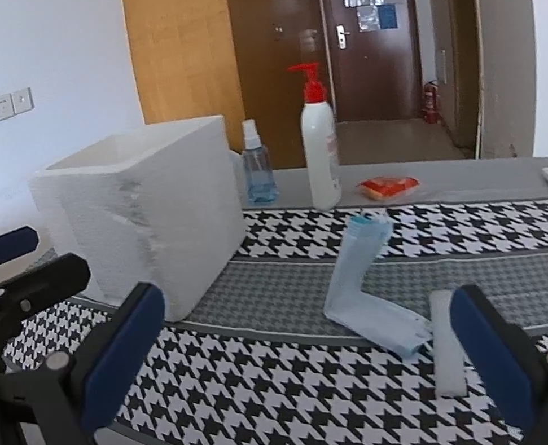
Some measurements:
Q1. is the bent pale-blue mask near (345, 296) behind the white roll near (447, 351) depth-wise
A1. yep

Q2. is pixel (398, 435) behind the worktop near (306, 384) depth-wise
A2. nope

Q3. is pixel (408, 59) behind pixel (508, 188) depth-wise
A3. yep

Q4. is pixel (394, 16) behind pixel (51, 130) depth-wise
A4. yep

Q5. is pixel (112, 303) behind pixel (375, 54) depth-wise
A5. nope

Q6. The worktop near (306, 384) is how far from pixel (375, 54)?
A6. 385.8 cm

